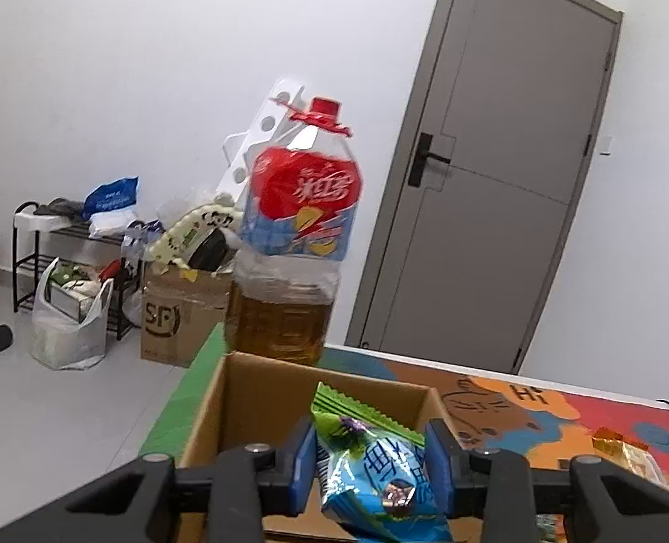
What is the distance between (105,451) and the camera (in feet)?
3.988

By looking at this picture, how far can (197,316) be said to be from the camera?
1.708 meters

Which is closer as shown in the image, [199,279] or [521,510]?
[521,510]

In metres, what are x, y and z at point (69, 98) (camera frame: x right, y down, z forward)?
(-1.227, -0.820, 1.791)

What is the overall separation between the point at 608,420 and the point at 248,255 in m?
0.526

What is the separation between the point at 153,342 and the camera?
1.733 m

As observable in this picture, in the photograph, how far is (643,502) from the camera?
0.069 metres

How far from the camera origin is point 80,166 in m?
1.876

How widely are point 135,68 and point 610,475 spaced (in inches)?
84.59

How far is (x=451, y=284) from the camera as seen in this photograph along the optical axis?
202.8 centimetres

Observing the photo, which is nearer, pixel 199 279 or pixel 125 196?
pixel 199 279

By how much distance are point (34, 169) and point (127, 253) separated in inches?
33.58

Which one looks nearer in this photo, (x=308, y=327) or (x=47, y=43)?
(x=308, y=327)

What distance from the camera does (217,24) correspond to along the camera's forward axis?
1730 mm

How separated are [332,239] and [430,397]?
20.4cm

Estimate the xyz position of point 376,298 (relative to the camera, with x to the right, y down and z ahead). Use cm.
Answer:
(18.4, 11.9, 204.2)

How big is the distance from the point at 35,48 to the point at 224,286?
1.563 m

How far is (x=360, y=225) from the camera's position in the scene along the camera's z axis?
1.961 metres

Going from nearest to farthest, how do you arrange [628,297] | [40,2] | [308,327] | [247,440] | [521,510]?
[521,510] → [247,440] → [308,327] → [628,297] → [40,2]

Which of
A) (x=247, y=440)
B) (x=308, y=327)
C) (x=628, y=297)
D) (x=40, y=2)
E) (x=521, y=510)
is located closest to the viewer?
(x=521, y=510)

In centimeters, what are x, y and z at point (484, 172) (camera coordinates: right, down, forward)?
(63.4, -43.6, 189.7)

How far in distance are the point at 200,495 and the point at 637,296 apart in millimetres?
1672

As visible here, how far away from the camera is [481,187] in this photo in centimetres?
191.5
